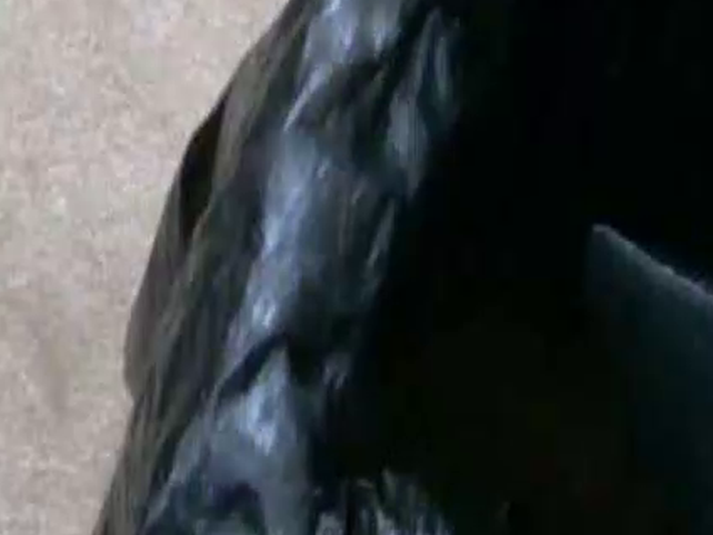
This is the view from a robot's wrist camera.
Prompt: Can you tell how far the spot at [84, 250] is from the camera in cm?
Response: I'd estimate 37.7cm.

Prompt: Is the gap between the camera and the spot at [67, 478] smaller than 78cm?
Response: yes

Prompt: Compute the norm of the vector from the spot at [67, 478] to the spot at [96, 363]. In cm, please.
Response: Around 4.1cm.

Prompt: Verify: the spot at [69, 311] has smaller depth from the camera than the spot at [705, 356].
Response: no

